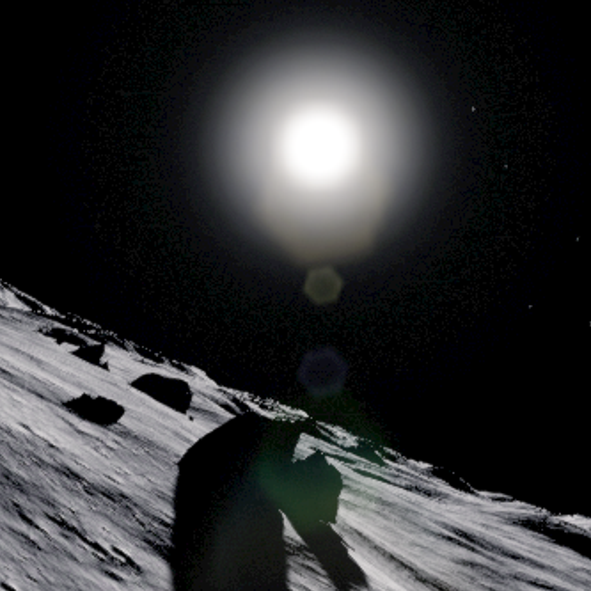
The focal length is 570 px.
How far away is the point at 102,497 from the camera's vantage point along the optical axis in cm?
2280

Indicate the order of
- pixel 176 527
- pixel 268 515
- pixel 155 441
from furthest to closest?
pixel 155 441 → pixel 268 515 → pixel 176 527

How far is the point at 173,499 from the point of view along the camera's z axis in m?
28.6

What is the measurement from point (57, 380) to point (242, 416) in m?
17.0

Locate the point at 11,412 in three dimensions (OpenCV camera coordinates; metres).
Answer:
(-13.53, 5.79, 27.67)

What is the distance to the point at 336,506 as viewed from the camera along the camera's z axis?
5171cm

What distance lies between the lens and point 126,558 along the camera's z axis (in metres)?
18.6

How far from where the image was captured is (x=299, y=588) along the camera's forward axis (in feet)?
82.1

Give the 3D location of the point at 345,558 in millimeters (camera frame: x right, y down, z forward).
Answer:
(3443, 18021, 37481)

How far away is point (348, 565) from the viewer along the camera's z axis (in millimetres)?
35530

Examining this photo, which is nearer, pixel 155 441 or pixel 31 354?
pixel 155 441

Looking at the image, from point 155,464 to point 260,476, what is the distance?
7929 mm

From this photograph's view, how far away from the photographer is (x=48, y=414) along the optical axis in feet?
104

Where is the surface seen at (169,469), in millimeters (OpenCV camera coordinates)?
(-7624, 10845, 34645)

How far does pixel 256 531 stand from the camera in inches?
1228

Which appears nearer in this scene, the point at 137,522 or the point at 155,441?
the point at 137,522

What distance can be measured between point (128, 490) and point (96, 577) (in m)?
10.1

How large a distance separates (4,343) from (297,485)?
34389 mm

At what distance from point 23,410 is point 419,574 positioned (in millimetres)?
66005

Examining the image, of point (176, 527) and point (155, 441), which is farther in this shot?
point (155, 441)

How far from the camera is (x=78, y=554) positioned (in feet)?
55.4

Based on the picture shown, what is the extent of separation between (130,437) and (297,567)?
15.7 meters

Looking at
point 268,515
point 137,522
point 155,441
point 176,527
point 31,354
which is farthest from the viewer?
point 31,354
